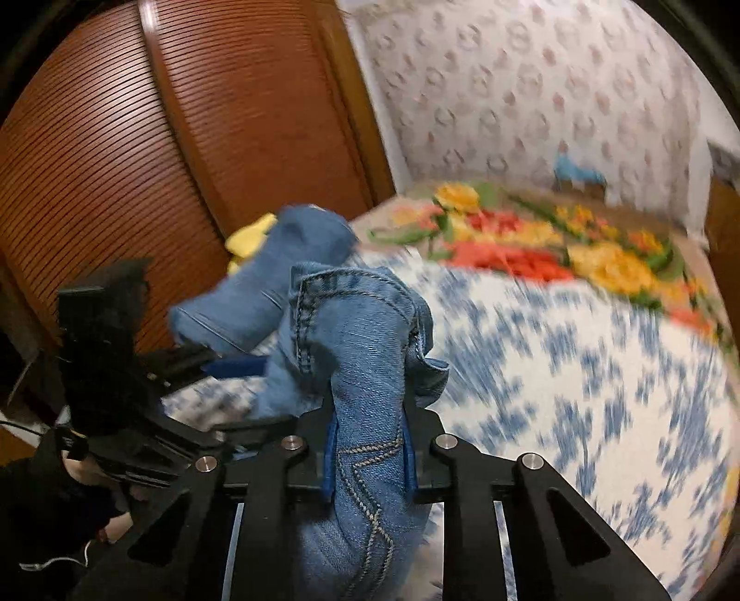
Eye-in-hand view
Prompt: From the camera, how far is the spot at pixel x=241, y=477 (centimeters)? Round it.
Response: Maybe 7 cm.

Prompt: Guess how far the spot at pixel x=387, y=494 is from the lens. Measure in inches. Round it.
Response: I'd estimate 3 in.

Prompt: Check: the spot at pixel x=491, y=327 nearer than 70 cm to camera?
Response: yes

